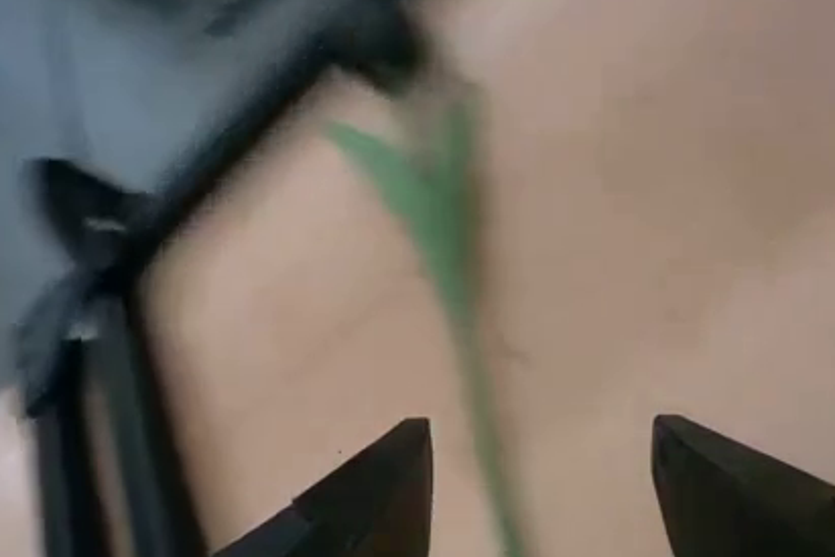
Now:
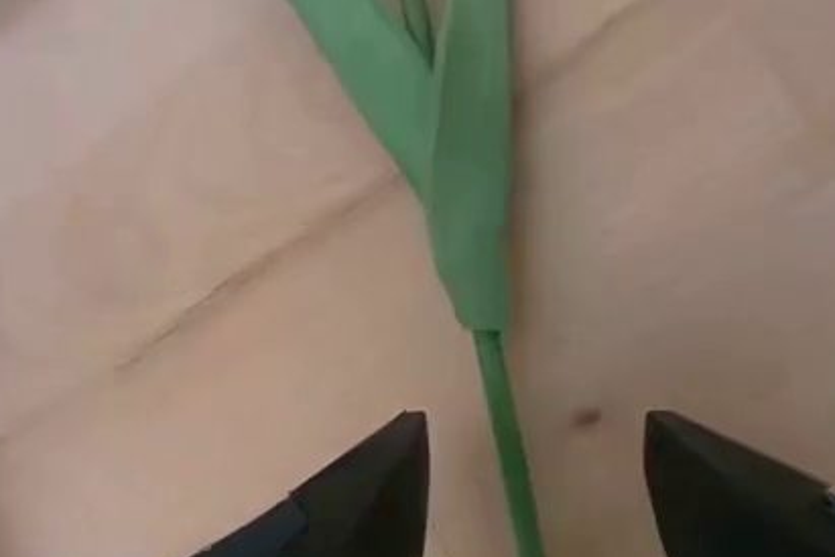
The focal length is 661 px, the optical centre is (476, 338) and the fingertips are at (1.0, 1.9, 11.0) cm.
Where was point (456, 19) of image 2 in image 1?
[438, 161]
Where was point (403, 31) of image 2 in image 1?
[422, 180]
